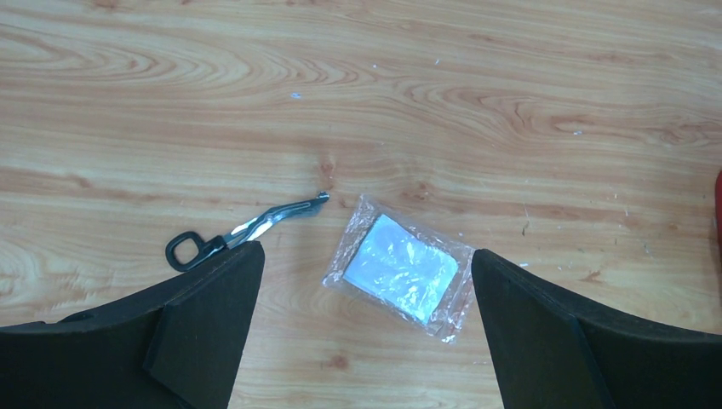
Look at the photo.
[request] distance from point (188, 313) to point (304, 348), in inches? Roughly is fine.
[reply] 10 inches
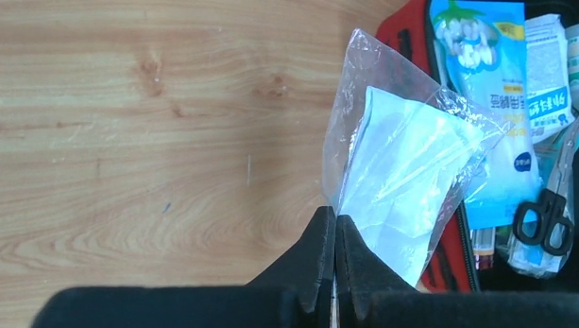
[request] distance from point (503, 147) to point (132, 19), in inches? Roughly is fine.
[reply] 11 inches
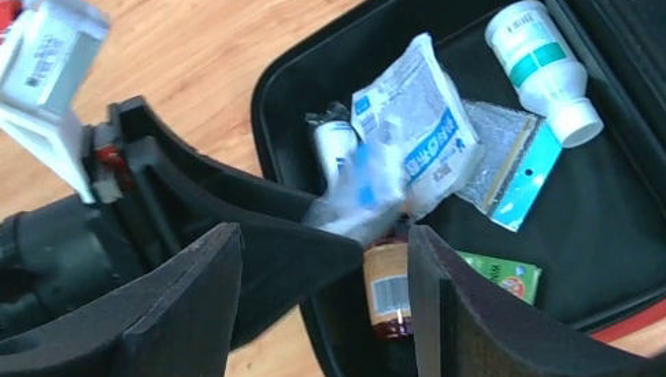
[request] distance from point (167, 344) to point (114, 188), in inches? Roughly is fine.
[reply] 6 inches
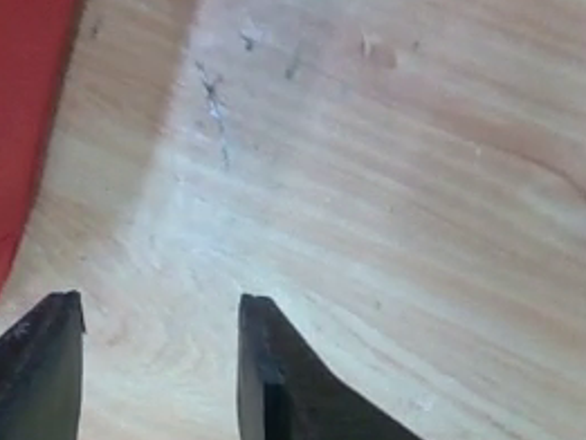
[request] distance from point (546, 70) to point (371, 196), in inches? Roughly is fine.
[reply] 2 inches
